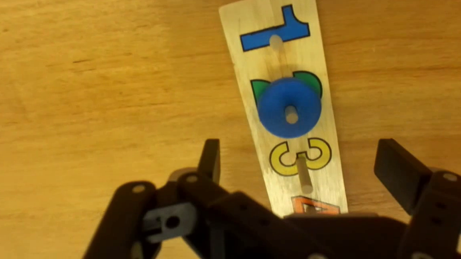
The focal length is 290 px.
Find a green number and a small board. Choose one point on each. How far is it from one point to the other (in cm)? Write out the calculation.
Green number: at (312, 79), depth: about 18.3 cm
Small board: at (247, 16), depth: about 17.1 cm
Gap in the image plane: about 5.4 cm
Depth gap = 18.3 - 17.1 = 1.2 cm
Straight-line distance = sqrt(gap in the image plane^2 + depth gap^2) = sqrt(5.4^2 + 1.2^2) = 5.5 cm
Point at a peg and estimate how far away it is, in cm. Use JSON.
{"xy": [292, 115], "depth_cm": 17.4}
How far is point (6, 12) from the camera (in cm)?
18.1
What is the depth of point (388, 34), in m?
0.175
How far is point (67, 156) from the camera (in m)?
0.217
